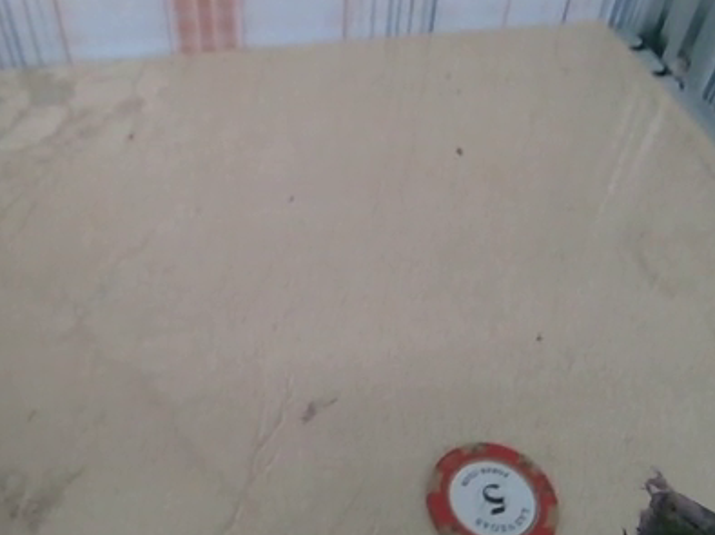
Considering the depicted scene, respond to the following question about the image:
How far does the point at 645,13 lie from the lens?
1.544 feet

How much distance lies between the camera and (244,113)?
0.37 meters

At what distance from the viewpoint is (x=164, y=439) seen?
0.23m

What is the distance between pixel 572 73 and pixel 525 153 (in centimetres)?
8.5

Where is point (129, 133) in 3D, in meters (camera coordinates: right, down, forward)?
(-0.115, -0.068, 0.353)

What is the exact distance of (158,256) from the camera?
0.29 m

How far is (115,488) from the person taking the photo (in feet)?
0.72

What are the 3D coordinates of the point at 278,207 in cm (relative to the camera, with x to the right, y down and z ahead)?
(-3.6, -2.7, 32.0)

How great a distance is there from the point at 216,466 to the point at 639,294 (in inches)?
7.03

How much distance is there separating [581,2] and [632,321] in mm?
262

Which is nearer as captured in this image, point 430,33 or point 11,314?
point 11,314

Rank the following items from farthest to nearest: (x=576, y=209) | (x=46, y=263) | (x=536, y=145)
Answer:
(x=536, y=145) → (x=576, y=209) → (x=46, y=263)

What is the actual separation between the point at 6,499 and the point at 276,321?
0.368 feet

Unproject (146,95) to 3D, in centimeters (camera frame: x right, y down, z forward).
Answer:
(-11.4, -9.3, 37.8)

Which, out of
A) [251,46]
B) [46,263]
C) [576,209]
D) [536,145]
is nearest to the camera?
[46,263]

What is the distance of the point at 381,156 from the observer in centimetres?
35.0

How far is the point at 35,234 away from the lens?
0.30 m

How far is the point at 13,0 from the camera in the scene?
1.277 ft

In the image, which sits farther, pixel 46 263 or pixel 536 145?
pixel 536 145

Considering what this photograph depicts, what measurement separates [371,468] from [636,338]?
0.381 ft

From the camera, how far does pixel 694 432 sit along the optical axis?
0.823ft

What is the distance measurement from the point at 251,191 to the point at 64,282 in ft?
0.31

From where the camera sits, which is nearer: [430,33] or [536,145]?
[536,145]
